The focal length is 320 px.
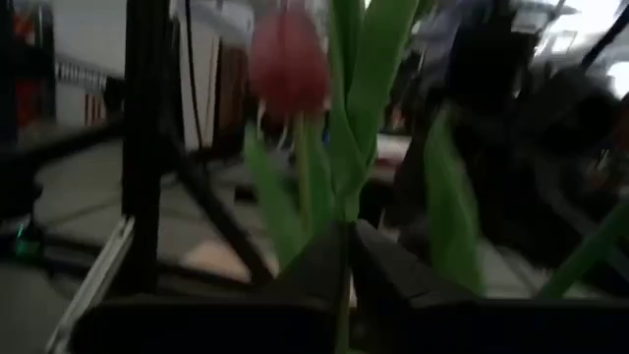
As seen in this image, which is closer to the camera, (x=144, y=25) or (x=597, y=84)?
(x=597, y=84)

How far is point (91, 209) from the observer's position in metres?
2.67

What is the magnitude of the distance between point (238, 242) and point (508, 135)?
30.9 cm

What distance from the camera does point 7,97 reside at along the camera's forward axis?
1706 millimetres

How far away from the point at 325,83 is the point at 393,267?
0.08 m

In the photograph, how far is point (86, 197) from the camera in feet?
9.53

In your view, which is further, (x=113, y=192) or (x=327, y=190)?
(x=113, y=192)

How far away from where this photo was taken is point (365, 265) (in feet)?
0.28

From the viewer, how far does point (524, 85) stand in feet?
0.71

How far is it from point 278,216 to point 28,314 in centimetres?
41.4

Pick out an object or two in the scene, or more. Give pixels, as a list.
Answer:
- thin green tulip stem (343, 329)

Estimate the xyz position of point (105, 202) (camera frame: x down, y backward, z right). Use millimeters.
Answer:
(212, -2843, -1903)

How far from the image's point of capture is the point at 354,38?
11.3 cm

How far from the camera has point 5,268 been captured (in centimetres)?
42.8

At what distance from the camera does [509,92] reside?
228 mm

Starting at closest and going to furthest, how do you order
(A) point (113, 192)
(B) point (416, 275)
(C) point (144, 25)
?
(B) point (416, 275) < (C) point (144, 25) < (A) point (113, 192)

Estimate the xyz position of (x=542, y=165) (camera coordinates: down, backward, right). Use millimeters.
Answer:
(-7, -172, 122)

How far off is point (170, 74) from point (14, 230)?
13.97 inches
